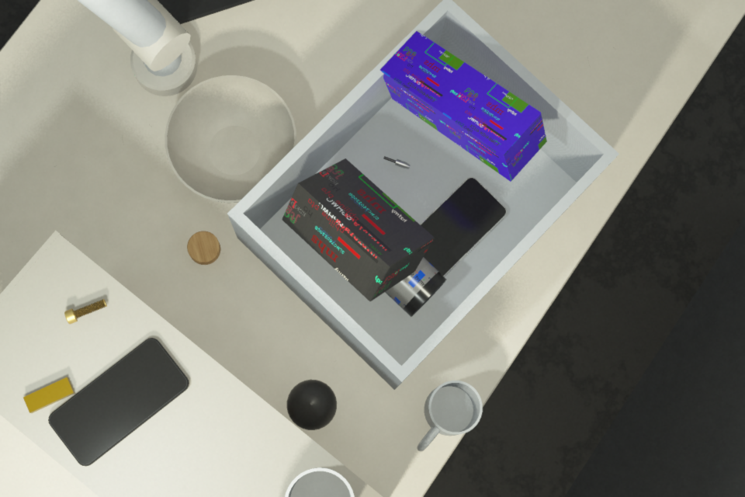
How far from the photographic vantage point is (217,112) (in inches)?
66.78

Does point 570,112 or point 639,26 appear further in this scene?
point 639,26

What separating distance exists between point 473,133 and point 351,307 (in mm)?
325

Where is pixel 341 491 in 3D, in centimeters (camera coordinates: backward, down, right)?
(-132.7, 26.5, -3.3)

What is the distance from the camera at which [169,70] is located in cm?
166.4

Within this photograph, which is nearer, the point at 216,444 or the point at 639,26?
the point at 216,444

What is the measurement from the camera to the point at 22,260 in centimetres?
166.5

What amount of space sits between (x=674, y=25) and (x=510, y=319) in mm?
493

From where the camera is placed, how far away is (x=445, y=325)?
149.8 centimetres

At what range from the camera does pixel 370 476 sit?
1.63m

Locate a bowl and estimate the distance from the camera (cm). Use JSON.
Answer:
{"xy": [227, 136], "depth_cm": 170.1}

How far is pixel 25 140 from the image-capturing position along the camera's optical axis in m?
1.69

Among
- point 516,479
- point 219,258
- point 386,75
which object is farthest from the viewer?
point 516,479

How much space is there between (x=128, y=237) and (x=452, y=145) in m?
0.47

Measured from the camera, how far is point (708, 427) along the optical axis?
6.133ft

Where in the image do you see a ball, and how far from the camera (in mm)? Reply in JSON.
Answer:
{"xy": [311, 404], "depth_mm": 1578}

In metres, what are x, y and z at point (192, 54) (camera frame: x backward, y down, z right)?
(-1.688, -0.268, -0.249)

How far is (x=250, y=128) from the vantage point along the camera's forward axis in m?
1.70

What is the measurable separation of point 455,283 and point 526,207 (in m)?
0.15
